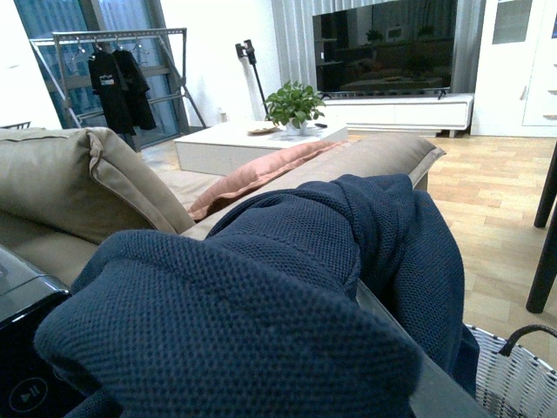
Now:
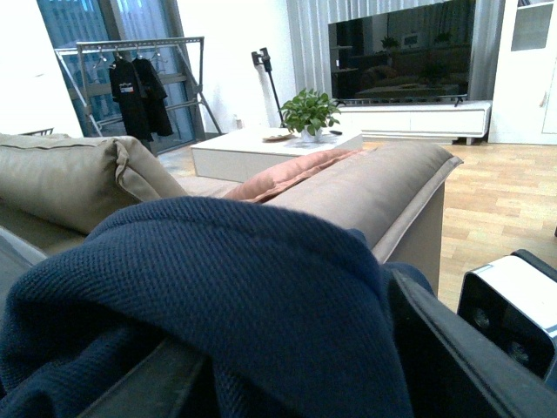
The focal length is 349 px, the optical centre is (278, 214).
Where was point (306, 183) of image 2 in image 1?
[289, 175]
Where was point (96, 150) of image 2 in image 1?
[68, 141]
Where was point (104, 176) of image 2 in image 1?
[78, 169]
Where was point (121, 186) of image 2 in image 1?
[95, 179]
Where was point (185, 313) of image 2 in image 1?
on the gripper
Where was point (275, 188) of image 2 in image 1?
[258, 181]
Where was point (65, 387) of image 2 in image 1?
on the gripper
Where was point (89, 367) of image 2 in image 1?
out of view
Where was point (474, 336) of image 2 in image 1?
on the gripper
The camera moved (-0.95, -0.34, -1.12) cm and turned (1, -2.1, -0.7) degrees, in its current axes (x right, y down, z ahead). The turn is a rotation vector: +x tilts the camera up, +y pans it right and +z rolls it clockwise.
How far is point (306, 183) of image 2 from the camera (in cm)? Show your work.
Match in image 1: (289, 175)
Lens distortion: small
Corrected for the turn = (289, 175) rotated by (-1, 2.1, 0.7) degrees = (302, 181)
Shift in x = 302 - 306 = -4 px, too small to triangulate
Depth by eye ≈ 82.8 cm
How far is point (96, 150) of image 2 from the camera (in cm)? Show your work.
Match in image 1: (68, 141)
Lens distortion: small
Corrected for the turn = (68, 141) rotated by (-1, 2.1, 0.7) degrees = (87, 146)
Shift in x = 87 - 96 = -9 px, too small to triangulate
Depth by eye ≈ 57.0 cm
